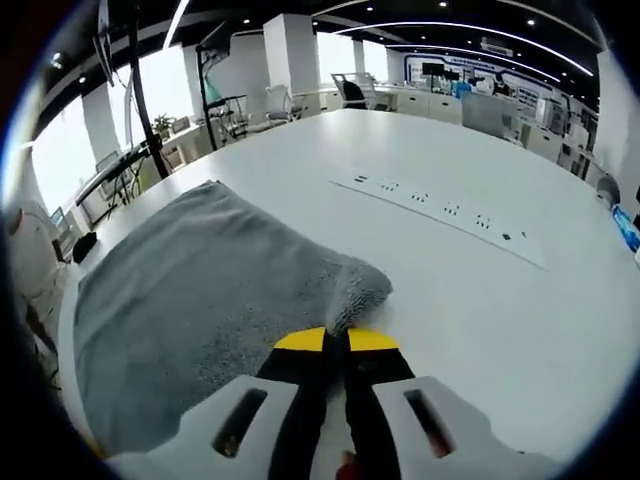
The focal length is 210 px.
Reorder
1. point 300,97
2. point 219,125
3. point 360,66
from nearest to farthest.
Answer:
point 219,125, point 300,97, point 360,66

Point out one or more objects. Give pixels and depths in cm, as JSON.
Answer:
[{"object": "table", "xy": [480, 300], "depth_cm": 13.0}]

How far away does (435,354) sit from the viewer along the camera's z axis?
0.353 feet

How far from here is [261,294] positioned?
144 millimetres

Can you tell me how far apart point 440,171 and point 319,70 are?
5.24 m

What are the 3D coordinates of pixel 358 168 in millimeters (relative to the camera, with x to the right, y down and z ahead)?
(43, -101, 315)

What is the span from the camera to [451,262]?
16.2cm

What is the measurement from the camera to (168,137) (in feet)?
5.55

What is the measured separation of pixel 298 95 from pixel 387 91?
1715 millimetres

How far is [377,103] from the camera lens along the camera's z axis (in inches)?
90.55

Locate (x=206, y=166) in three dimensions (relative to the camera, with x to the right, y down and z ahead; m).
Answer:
(-0.300, -0.163, 0.432)

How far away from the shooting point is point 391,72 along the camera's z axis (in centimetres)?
480.5

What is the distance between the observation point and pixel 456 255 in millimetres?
168

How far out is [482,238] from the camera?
0.18 metres

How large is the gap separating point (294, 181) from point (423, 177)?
0.19 metres

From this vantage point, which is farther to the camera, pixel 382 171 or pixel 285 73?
pixel 285 73

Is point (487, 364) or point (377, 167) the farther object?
point (377, 167)

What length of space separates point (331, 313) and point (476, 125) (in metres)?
2.14
